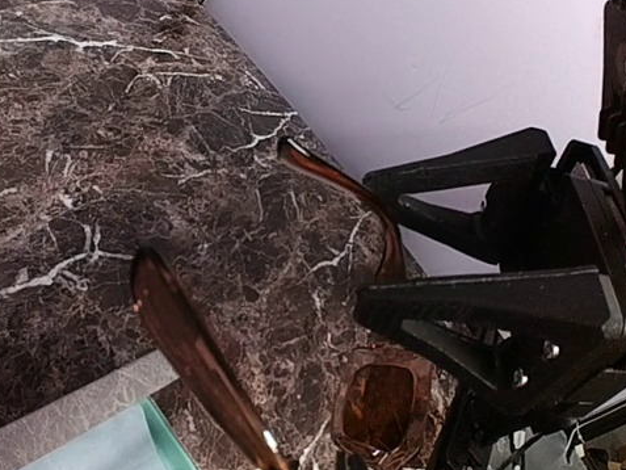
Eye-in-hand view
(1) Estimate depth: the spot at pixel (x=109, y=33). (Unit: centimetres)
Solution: 44.2 centimetres.
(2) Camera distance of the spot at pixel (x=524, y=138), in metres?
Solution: 0.166 metres.
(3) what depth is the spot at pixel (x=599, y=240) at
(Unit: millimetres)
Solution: 127 millimetres.
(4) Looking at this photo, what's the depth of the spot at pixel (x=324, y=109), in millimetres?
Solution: 688 millimetres.
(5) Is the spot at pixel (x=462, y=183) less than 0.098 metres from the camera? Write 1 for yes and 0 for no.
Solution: 0
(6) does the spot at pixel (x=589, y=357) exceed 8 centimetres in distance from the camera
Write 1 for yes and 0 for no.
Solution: 1
